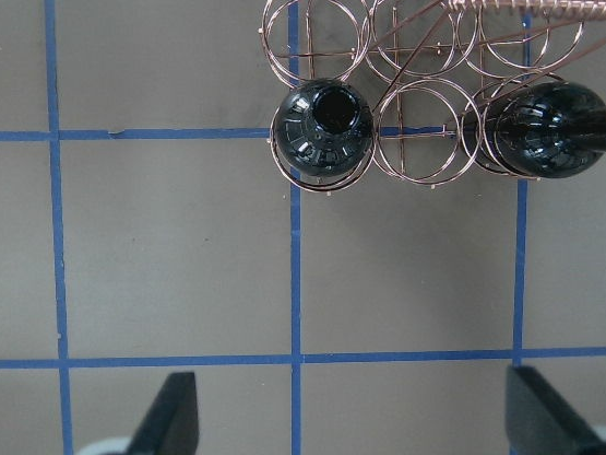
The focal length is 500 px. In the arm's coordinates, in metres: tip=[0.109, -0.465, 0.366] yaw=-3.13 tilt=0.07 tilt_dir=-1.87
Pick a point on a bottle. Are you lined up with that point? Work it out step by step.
Bottle: pixel (323, 121)
Going straight down, the gripper lands at: (315, 238)
Gap right in the picture ≈ -0.002 m
Gap up in the picture ≈ 0.093 m
Picture right, in the arm's axes = (cos(yaw), sin(yaw)) = (cos(-3.13), sin(-3.13)) = (-1.000, -0.012)
Picture up, in the arm's axes = (-sin(yaw), cos(yaw)) = (0.012, -1.000)
Move = gap right × picture right + gap up × picture up = -0.002 × (-1.000, -0.012) + 0.093 × (0.012, -1.000) = (0.003, -0.093) m
New position = tip + move = (0.109, -0.465) + (0.003, -0.093) = (0.112, -0.558) m
Distance to move = √(0.003² + (-0.093)²) = 0.093 m
Lined up (within 0.02 m)? 0.093 ≥ 0.02, so no
